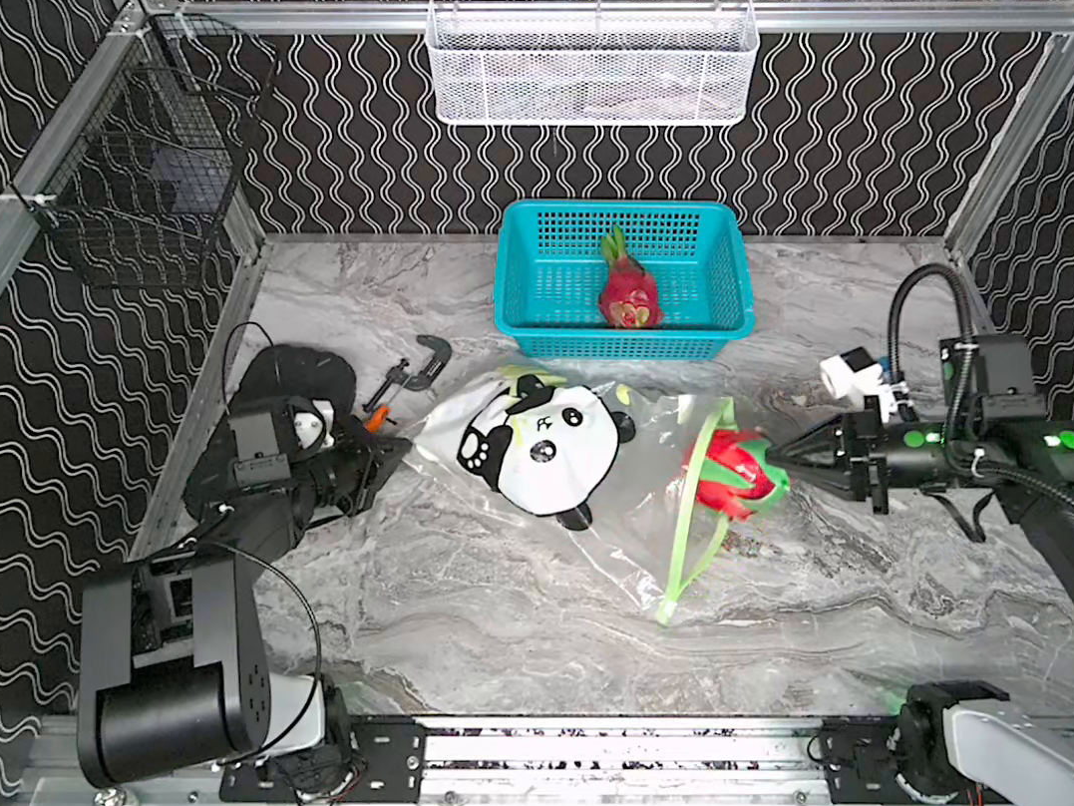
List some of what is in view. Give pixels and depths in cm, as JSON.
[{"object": "white wire mesh basket", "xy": [642, 59], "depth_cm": 103.6}, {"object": "black wire mesh basket", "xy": [145, 168], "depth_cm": 96.7}]
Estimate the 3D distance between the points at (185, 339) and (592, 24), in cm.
72.9
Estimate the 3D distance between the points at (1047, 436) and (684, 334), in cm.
60.6
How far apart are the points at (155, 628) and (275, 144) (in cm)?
81.7
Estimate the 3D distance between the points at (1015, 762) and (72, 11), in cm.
115.9
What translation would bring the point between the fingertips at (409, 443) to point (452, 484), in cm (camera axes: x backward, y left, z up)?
1.0, -5.4, -4.8
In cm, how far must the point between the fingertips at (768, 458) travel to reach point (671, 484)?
10.6
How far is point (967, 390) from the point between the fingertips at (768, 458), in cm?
17.7
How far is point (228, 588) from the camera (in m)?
0.462
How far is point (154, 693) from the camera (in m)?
0.438
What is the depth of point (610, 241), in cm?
115.3
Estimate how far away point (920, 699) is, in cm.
69.0
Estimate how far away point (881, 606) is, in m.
0.868
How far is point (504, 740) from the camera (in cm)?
78.8
